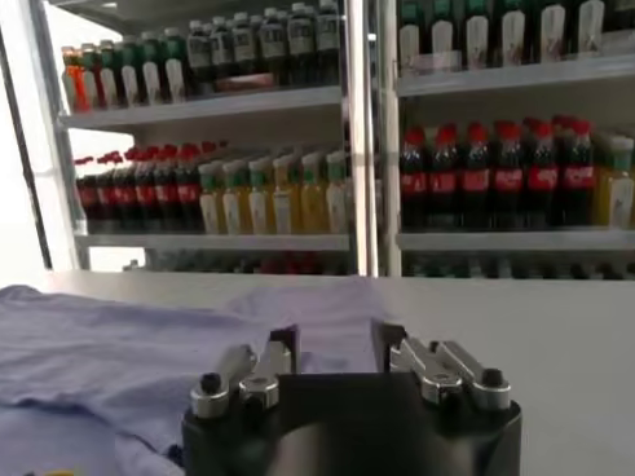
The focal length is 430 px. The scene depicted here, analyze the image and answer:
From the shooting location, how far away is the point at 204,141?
1.476m

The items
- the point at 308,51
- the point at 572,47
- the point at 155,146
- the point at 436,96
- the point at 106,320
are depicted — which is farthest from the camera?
the point at 155,146

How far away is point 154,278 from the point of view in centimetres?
61.4

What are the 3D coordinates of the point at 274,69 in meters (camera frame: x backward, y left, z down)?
(-1.092, 0.108, -0.427)

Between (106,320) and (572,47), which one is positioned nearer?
(106,320)

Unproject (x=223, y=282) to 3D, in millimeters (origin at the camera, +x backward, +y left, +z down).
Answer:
(-575, 126, 60)

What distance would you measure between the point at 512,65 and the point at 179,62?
0.830 m

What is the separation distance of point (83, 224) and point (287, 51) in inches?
33.60

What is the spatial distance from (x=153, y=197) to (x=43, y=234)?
1.165ft

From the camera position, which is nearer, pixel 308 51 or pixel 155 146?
pixel 308 51

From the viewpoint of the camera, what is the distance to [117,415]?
0.295 meters

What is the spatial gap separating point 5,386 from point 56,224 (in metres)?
2.201

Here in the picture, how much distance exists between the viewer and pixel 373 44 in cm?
94.2

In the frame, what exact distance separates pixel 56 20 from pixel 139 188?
128.3 cm

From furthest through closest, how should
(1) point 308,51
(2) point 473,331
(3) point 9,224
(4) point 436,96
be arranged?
(3) point 9,224 → (4) point 436,96 → (1) point 308,51 → (2) point 473,331

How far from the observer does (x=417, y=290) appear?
1.619 ft

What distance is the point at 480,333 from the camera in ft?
1.272

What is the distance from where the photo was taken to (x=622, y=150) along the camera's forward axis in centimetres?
86.9

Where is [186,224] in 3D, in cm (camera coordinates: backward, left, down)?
(-122.9, 37.1, -3.8)

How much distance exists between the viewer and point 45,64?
78.69 inches

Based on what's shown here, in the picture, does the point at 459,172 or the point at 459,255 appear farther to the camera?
the point at 459,255

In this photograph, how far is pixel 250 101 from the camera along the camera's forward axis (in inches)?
42.29

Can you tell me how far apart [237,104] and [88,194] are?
22.46 inches
